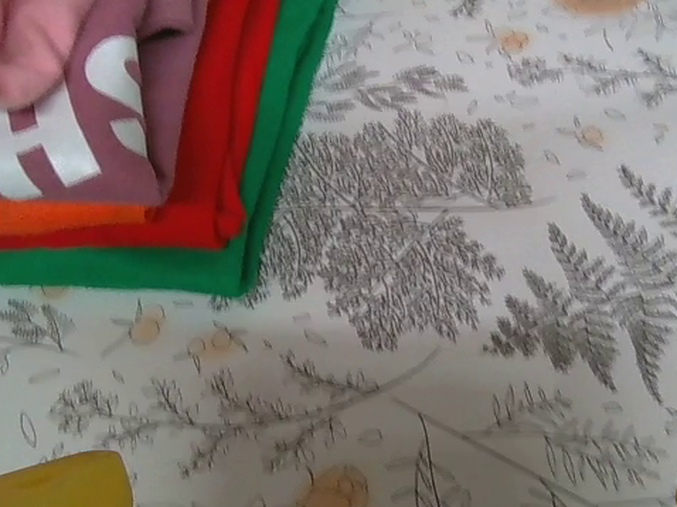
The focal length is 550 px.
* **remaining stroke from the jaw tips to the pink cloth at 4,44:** 7.9 cm
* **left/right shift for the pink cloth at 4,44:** Left: 10.0 cm
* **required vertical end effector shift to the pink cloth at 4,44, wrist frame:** Up: 6.3 cm
